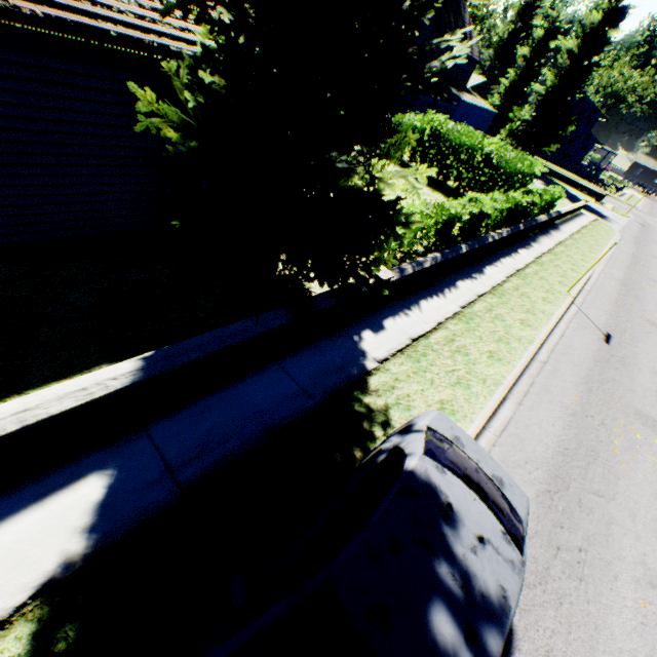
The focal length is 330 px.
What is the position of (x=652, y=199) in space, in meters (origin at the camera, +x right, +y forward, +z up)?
(68.09, 69.06, 27.09)

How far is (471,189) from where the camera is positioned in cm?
1830

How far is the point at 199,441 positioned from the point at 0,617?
2.14 m

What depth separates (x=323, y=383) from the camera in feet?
18.9

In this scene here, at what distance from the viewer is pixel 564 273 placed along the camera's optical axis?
14.4 m

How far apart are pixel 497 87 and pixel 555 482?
96.2 metres

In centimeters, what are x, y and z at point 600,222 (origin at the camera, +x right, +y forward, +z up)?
(2243, 2714, 878)

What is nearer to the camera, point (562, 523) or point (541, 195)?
point (562, 523)

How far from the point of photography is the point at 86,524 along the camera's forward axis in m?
3.42

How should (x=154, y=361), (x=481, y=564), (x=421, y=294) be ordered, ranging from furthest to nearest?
(x=421, y=294)
(x=154, y=361)
(x=481, y=564)

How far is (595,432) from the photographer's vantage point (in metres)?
7.35

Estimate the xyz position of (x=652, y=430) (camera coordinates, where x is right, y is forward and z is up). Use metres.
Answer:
(7.98, 8.09, -2.52)

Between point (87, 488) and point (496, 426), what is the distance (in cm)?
665

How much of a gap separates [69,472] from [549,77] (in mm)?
49771

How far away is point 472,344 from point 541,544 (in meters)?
4.27

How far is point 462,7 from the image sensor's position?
3681 centimetres

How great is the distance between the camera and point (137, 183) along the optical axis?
6410mm

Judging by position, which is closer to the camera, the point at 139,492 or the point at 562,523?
the point at 139,492

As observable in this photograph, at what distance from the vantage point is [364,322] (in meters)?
7.38

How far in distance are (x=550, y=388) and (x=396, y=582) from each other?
7384 millimetres

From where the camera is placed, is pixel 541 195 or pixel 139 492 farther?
pixel 541 195

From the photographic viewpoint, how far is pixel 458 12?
1405 inches

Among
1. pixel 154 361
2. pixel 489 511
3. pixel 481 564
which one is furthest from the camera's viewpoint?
pixel 154 361
